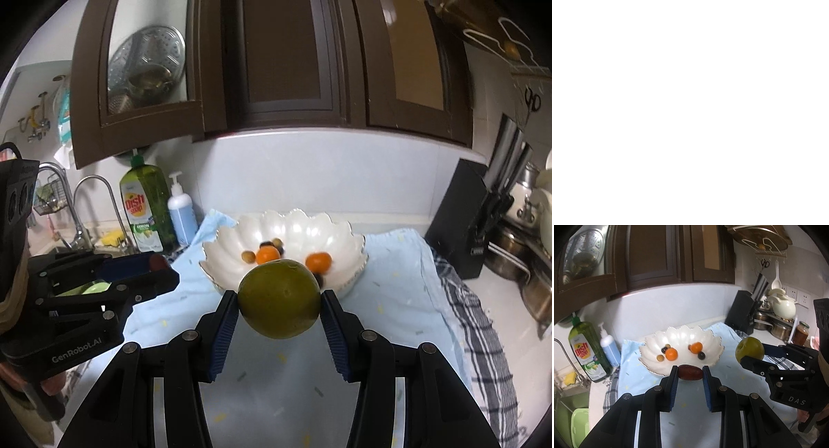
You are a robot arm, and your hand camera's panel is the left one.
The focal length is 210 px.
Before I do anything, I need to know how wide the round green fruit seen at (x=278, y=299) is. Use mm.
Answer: 45 millimetres or so.
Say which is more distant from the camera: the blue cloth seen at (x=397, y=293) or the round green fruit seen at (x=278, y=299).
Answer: The blue cloth is the more distant one.
